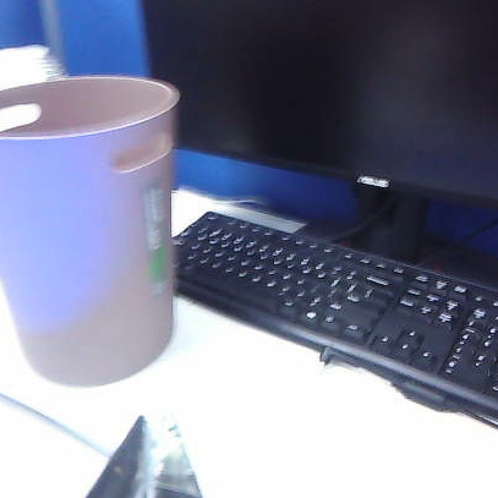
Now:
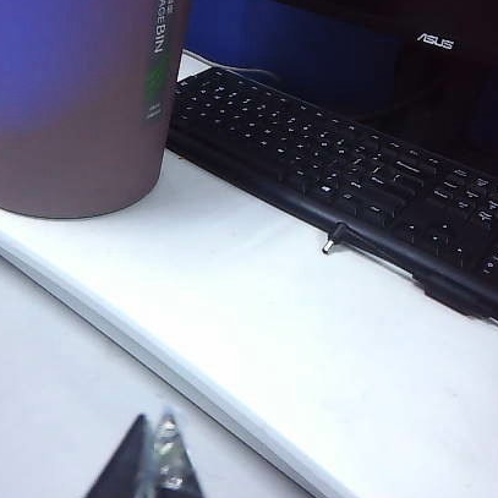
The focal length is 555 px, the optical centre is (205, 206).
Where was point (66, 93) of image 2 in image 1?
[90, 295]
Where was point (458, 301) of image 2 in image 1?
[428, 400]
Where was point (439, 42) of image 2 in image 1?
[376, 182]
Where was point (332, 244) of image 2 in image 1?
[321, 364]
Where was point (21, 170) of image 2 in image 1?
[65, 355]
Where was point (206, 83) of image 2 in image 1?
[202, 230]
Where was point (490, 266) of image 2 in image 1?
[451, 365]
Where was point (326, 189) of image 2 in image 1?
[311, 315]
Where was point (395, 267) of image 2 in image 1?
[376, 376]
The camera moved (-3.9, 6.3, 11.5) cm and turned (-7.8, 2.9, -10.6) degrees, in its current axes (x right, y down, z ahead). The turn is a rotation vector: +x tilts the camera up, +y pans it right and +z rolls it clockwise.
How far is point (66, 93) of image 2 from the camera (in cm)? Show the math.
Match in image 1: (90, 295)
Lens distortion: small
Without the rotation = (90, 295) rotated by (7.8, -2.9, 10.6) degrees = (54, 195)
Parallax in y = 195 − 93 = 102 px
Pixels from centre = 195 − 206 = -11 px
Depth = (focal length × move down − pixels from centre × move ahead) ÷ parallax = (555 × 6.3 − (-11) × 11.5) ÷ 102 = (3496.5 − (-126.5)) ÷ 102 = 3623 ÷ 102 = 35.5 cm
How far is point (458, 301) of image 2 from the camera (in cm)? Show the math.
Match in image 1: (428, 400)
Lens distortion: small
Without the rotation = (428, 400) rotated by (7.8, -2.9, 10.6) degrees = (358, 349)
Parallax in x = 358 − 458 = -100 px
Pixels from centre = 358 − 205 = 153 px
Depth = (focal length × move right − pixels from centre × move ahead) ÷ parallax = (555 × (-3.9) − 153 × 11.5) ÷ (-100) = (-2164.5 − 1759.5) ÷ (-100) = -3924 ÷ (-100) = 39.2 cm
